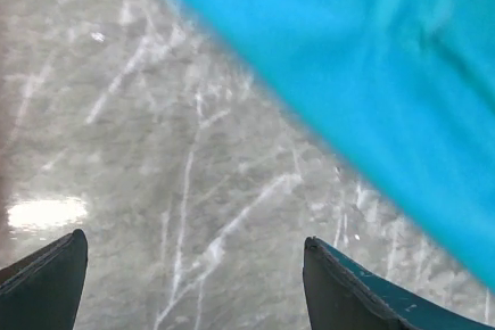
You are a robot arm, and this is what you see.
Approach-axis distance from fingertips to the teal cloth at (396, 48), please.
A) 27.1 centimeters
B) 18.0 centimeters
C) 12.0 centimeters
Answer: A
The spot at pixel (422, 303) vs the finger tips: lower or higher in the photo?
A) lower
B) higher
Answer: A
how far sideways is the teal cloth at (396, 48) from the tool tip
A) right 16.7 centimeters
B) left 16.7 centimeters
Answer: A
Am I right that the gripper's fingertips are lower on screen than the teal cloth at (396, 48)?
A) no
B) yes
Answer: B
